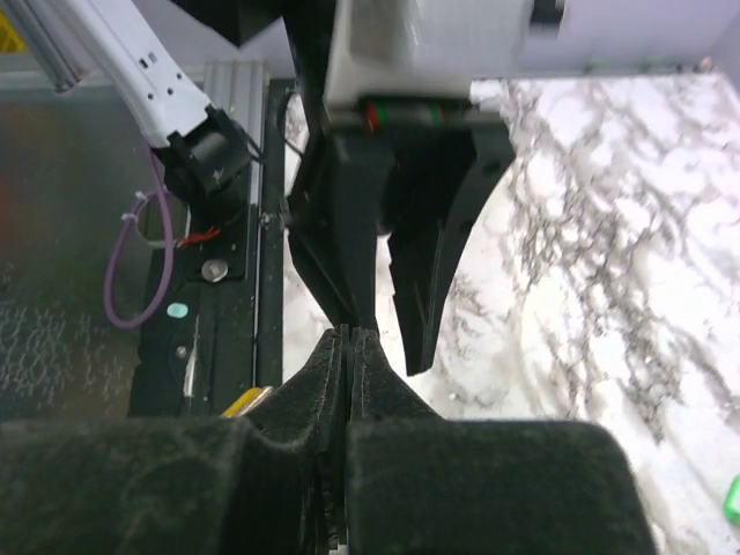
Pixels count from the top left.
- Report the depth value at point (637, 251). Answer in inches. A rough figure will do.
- 22 in.
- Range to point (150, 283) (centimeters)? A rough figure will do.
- I'd estimate 52 cm.
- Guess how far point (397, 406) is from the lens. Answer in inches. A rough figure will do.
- That's 3 in.
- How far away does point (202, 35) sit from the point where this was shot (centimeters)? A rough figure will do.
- Estimated at 67 cm.
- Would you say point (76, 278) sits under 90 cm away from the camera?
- Yes
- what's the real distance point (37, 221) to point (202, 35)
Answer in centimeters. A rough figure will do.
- About 35 cm, straight-line.
